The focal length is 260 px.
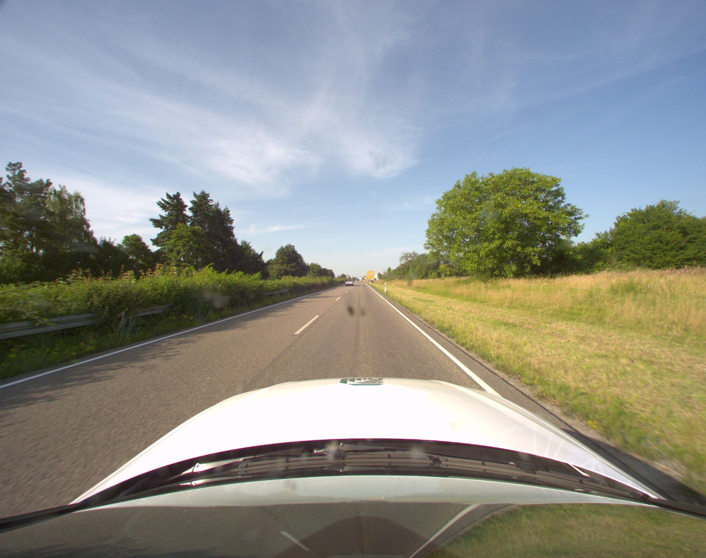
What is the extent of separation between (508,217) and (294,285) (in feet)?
66.7

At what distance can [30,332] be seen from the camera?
5.38 metres

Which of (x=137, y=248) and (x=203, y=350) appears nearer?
(x=203, y=350)

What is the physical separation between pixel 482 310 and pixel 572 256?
636 inches

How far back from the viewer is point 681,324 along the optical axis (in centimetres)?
628

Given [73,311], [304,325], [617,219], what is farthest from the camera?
[617,219]

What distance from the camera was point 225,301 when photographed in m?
12.9

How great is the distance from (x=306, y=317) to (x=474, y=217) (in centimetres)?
1545

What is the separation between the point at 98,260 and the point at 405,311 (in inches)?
1207

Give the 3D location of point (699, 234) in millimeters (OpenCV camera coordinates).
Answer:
(31379, -3859, 24274)

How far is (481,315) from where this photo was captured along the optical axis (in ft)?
35.9

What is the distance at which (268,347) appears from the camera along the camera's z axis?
603 centimetres

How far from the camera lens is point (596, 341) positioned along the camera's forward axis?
6294 mm

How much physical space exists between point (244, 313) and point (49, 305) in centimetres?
713

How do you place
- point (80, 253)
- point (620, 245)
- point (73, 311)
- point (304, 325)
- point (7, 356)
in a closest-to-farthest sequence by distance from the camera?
point (7, 356), point (73, 311), point (304, 325), point (80, 253), point (620, 245)

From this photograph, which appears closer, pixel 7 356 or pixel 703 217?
pixel 7 356

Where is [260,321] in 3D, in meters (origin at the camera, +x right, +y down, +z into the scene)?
(-3.76, 1.66, 10.18)

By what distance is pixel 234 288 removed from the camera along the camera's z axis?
1417 cm

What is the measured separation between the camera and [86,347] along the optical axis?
577cm

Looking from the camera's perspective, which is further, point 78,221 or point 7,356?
point 78,221

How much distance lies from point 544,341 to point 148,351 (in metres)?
9.31

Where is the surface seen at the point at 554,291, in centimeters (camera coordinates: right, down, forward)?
(990, 73, 1332)

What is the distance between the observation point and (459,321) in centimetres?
879
